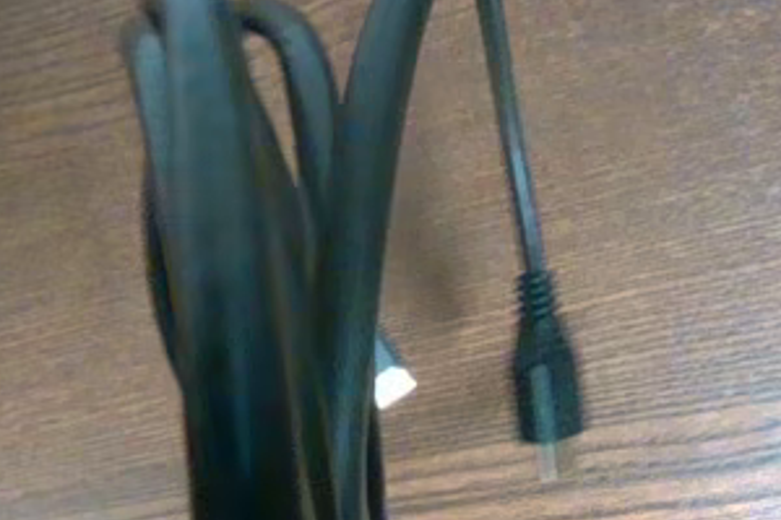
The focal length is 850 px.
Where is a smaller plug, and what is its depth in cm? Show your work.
Position in the image: (545, 357)
Edge pixels: (534, 270), (557, 477)
Span in the image = √((557 − 534)² + (477 − 270)²) = 208 px
True span ≈ 6.6 cm
Distance = focal length × true span ÷ span in the image = 850 × 6.6 ÷ 208 = 27.0 cm
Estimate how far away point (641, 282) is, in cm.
25.8
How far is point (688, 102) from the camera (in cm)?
25.3
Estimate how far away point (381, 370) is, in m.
0.275
